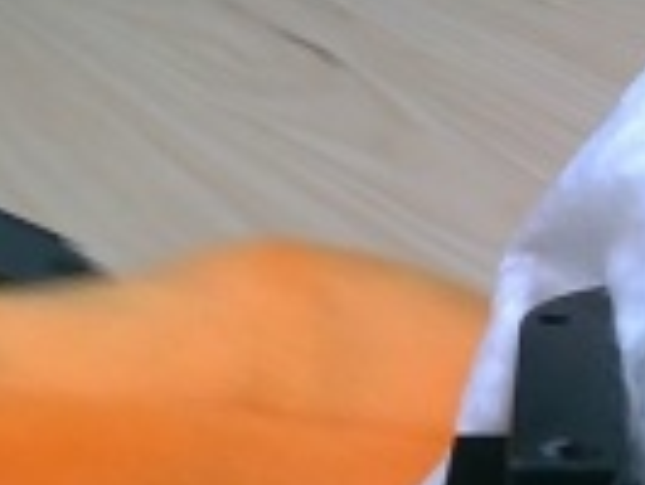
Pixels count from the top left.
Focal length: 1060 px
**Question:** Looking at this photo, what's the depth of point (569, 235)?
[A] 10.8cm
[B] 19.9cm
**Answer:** [A] 10.8cm

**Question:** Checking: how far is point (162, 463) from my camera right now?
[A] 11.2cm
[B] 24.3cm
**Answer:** [A] 11.2cm

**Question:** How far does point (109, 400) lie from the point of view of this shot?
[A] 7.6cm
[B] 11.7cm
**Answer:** [B] 11.7cm

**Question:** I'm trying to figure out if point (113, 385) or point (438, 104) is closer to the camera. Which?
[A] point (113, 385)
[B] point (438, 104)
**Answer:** [A] point (113, 385)

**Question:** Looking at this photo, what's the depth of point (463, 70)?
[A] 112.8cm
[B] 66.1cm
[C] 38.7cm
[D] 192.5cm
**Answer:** [C] 38.7cm

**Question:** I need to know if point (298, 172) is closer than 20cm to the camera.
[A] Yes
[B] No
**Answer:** [B] No

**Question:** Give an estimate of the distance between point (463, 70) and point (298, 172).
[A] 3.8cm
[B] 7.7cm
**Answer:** [B] 7.7cm

